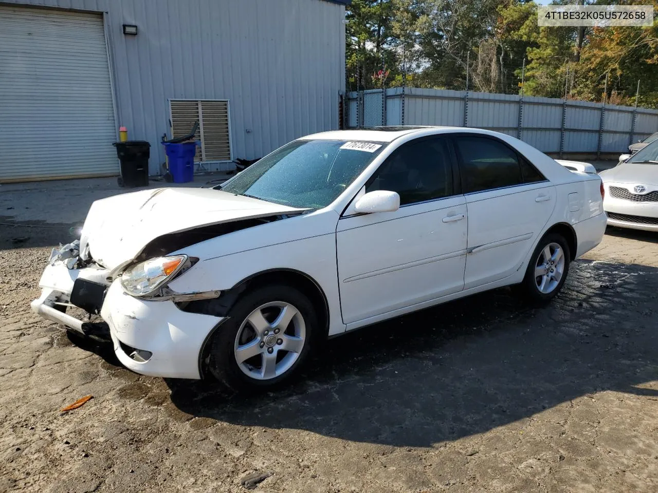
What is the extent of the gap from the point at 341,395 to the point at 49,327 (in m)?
2.56

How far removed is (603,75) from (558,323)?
34.2m

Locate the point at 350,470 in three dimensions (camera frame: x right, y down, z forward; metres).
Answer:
(0.11, 1.10, 2.60)

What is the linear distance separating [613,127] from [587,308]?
822 inches

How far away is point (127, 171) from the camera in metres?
11.8

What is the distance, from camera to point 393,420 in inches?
119

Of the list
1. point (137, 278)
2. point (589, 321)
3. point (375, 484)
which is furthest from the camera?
point (589, 321)

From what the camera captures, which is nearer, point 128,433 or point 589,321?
point 128,433

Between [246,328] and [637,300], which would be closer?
[246,328]

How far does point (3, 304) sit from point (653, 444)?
515cm

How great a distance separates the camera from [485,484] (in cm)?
249

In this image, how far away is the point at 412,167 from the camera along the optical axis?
12.9 ft

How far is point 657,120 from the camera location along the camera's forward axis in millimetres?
24828

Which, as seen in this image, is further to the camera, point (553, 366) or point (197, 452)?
point (553, 366)

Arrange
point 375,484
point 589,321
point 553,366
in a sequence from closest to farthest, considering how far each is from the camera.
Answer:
1. point 375,484
2. point 553,366
3. point 589,321

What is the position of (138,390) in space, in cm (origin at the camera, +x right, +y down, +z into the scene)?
(-121, 91, 333)

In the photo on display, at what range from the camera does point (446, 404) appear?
3189 mm

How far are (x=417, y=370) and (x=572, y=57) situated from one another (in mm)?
38973

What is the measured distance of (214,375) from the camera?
3090 mm

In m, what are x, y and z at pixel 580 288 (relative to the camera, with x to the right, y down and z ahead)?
(2.62, 0.44, 5.50)

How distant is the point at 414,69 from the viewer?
39875 mm

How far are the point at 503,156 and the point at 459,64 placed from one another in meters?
37.9

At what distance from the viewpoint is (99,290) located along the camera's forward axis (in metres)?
3.24
